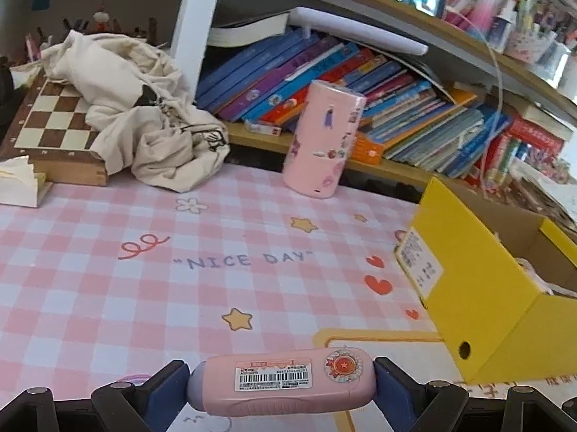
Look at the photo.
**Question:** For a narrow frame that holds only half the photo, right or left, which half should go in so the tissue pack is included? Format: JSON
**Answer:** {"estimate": "left"}

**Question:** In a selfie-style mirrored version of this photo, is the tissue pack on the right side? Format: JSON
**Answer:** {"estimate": "yes"}

